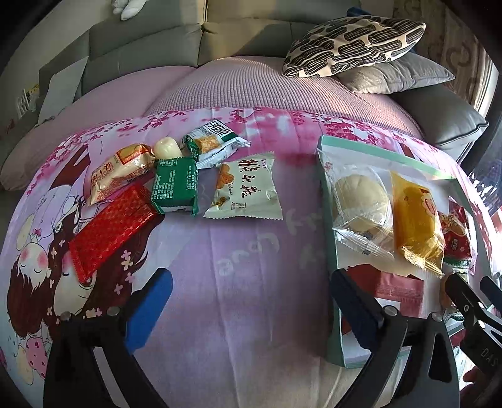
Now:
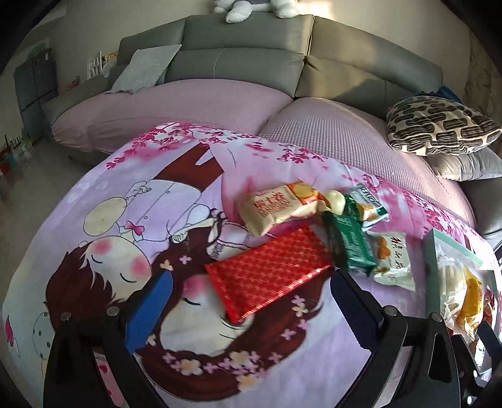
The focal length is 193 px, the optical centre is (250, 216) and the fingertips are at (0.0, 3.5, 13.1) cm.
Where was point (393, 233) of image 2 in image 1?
[251, 156]
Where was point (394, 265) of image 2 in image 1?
[239, 192]
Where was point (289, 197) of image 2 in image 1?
[115, 162]
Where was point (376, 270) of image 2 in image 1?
[213, 204]
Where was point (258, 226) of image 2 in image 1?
[90, 197]
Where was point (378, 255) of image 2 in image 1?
[216, 186]
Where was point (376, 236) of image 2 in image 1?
[220, 165]
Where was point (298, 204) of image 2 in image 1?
[119, 165]
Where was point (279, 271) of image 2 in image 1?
[108, 231]
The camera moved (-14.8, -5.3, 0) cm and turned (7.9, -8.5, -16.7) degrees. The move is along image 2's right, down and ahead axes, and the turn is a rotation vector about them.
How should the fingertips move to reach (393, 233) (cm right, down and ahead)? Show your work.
Match in image 1: (251, 156)
Lens distortion: too large to triangulate
Depth ≈ 20.7 cm
Right of the camera ≈ 19.4 cm
Down from the camera ≈ 2.3 cm
Offset = (right, down, depth) − fingertips = (19.4, 2.3, 20.7) − (0.0, 3.5, 13.1) = (19.4, -1.2, 7.6) cm
Between the fingers? no
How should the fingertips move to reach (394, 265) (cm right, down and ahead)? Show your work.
Match in image 1: (239, 192)
Lens distortion: too large to triangulate
Depth ≈ 17.0 cm
Right of the camera ≈ 16.6 cm
Down from the camera ≈ 5.7 cm
Offset = (right, down, depth) − fingertips = (16.6, 5.7, 17.0) − (0.0, 3.5, 13.1) = (16.6, 2.2, 3.9) cm
Between the fingers? no
